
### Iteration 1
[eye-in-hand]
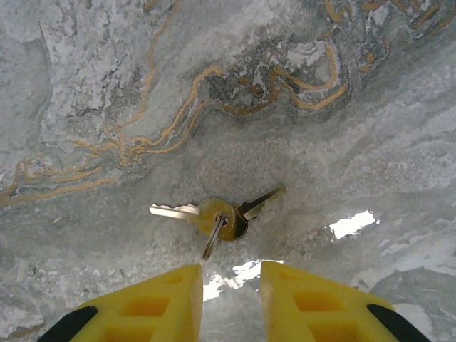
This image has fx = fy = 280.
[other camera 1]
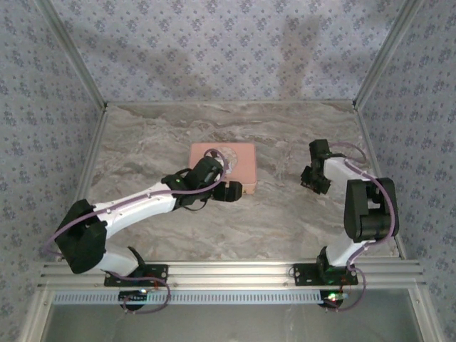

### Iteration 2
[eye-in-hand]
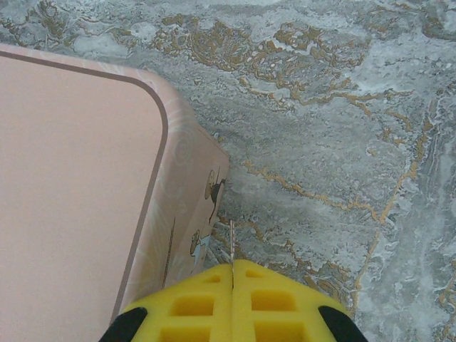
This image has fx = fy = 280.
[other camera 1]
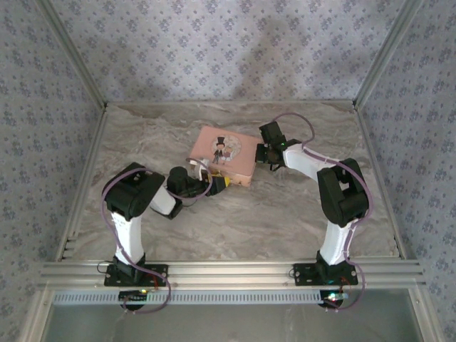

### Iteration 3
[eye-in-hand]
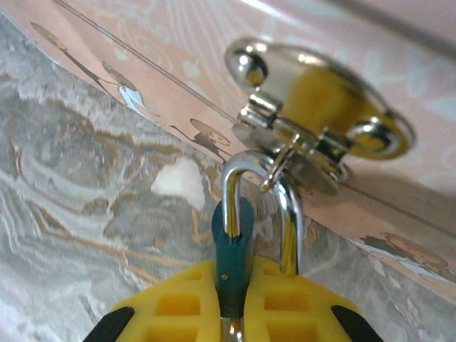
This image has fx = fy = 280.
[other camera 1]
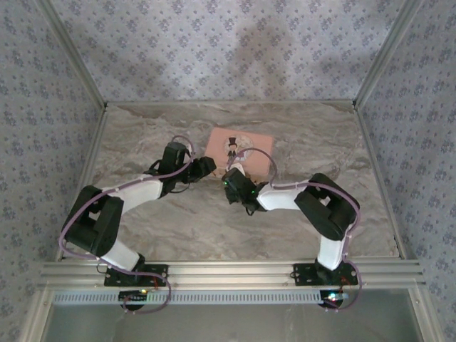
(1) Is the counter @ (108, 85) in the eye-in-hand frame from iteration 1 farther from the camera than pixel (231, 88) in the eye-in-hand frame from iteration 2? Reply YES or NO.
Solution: NO
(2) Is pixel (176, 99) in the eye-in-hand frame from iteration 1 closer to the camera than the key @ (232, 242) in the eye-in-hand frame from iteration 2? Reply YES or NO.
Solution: YES
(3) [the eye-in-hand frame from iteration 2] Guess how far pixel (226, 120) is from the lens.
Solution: Roughly 0.154 m
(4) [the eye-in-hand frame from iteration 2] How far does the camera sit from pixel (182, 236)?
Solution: Roughly 0.096 m
